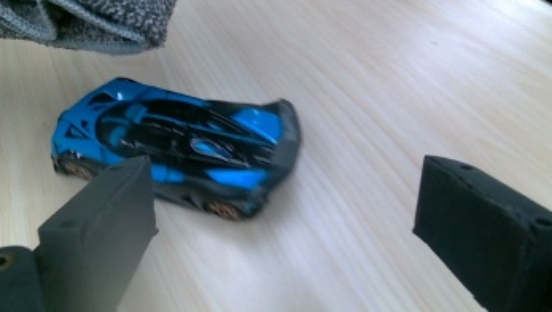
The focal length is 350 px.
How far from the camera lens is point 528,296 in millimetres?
66

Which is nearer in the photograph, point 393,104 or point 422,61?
point 393,104

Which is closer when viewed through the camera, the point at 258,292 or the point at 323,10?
the point at 258,292

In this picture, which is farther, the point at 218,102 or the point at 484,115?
the point at 484,115

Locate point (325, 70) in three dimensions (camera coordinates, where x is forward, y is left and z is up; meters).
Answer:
(0.264, -0.037, 0.065)

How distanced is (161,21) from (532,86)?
10.42 inches

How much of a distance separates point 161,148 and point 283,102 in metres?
0.074

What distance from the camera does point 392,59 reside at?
273mm

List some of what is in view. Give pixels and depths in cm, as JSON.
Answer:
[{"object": "blue car", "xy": [175, 148], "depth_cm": 18.4}, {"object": "table", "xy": [414, 81], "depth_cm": 26.1}]

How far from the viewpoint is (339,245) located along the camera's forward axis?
0.620ft

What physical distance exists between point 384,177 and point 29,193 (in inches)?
8.41

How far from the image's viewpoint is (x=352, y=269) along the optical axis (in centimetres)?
18.2

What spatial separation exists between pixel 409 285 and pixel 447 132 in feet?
0.356

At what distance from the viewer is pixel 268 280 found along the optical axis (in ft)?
0.580

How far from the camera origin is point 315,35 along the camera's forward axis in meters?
0.287

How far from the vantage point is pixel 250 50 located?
10.83 inches

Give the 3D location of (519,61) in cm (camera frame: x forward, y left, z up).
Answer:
(27.7, -18.8, 7.3)

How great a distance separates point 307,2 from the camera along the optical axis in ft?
1.027
